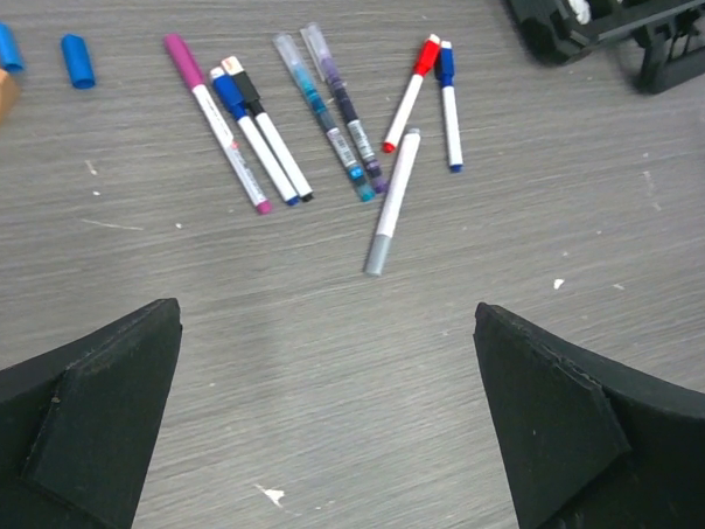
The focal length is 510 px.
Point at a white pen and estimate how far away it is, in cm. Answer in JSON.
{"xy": [412, 140], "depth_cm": 39.3}
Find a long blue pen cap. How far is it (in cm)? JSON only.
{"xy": [223, 84], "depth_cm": 35.3}
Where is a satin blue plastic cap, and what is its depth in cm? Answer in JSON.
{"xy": [71, 43], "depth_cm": 32.6}
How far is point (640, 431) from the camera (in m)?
0.069
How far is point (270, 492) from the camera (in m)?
0.328
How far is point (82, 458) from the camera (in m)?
0.091
